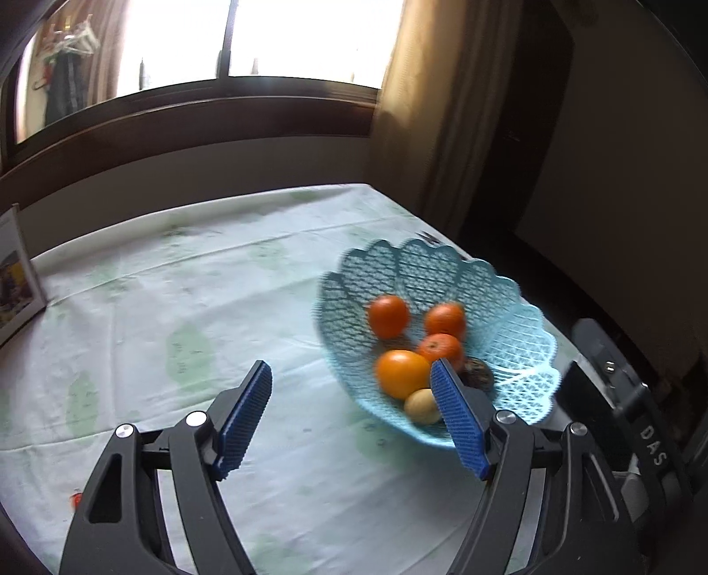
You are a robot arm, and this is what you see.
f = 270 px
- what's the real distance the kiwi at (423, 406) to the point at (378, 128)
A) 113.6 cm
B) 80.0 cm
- B
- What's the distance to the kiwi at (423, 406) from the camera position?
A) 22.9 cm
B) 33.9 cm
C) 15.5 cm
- C
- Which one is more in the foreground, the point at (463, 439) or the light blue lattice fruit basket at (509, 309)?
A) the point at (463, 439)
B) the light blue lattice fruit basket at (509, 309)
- A
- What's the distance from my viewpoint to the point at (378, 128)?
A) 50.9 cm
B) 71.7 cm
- B
